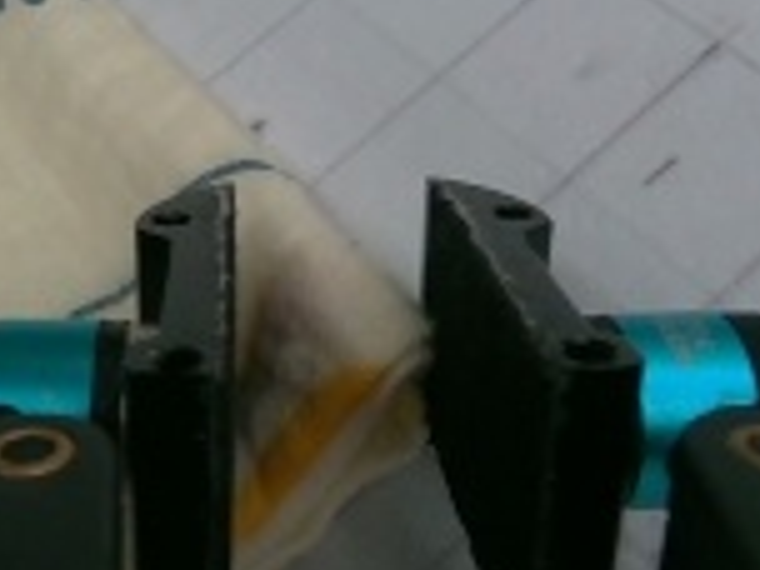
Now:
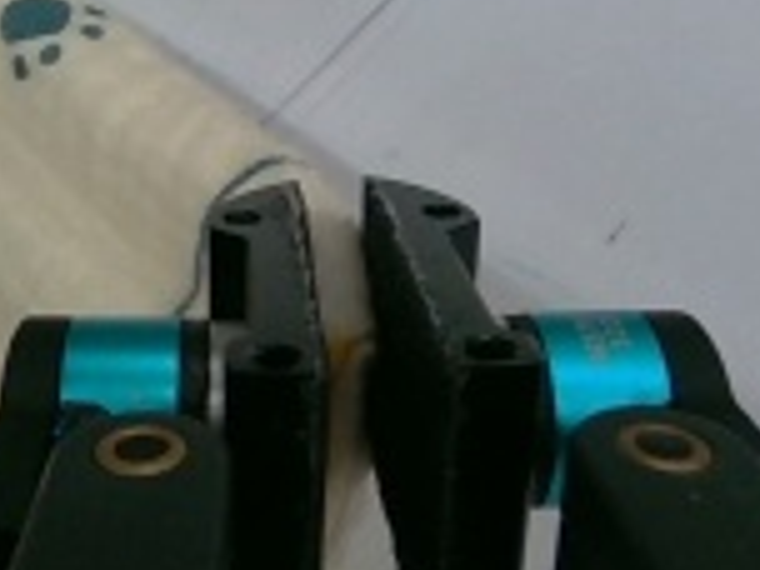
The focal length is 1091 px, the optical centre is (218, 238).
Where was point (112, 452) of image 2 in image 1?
on the gripper
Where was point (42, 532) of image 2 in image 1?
on the gripper
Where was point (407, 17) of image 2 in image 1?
out of view
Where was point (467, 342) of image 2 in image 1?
on the gripper
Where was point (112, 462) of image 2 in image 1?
on the gripper
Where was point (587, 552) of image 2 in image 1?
on the gripper
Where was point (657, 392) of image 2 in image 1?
on the gripper
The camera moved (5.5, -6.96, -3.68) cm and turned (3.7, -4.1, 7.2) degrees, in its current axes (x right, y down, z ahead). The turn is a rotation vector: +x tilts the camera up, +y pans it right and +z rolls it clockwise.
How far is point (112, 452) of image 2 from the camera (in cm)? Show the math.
Same point in image 1: it moves with the camera, so can't triangulate
Depth ≈ 6.9 cm
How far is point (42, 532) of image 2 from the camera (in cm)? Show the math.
Same point in image 1: it moves with the camera, so can't triangulate
Depth ≈ 6.1 cm
